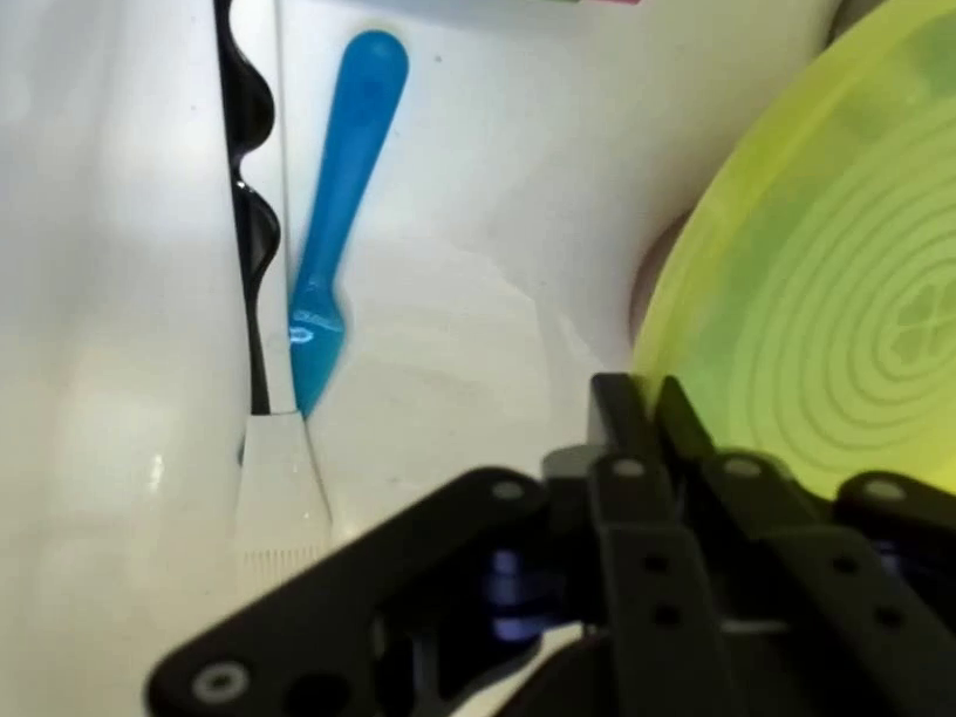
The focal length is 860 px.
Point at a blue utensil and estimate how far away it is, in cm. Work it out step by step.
Position in the image: (350, 156)
Opposite edges: (296, 396), (382, 31)
Apparent size = √((382 - 296)² + (396 - 31)²) = 375 px
Real size ≈ 13.7 cm
Depth = focal length · real size / apparent size = 860 · 13.7 / 375 = 31.4 cm
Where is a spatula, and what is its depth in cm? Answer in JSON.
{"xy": [259, 212], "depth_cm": 30.2}
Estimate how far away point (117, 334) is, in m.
0.314
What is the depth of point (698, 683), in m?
0.077
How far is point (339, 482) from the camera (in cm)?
34.9
